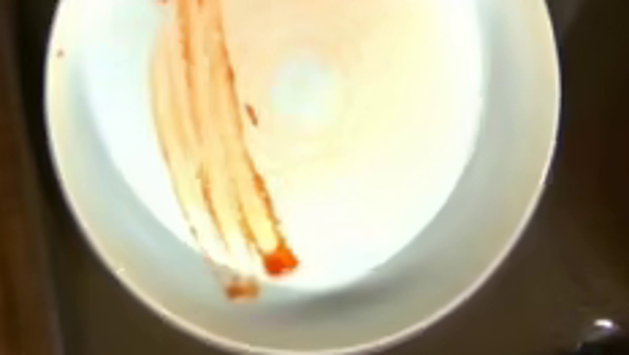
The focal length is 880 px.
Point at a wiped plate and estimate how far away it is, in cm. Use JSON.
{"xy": [305, 88], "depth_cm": 32.9}
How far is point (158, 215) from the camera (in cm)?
31.8
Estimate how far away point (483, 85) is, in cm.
34.2
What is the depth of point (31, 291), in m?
0.310
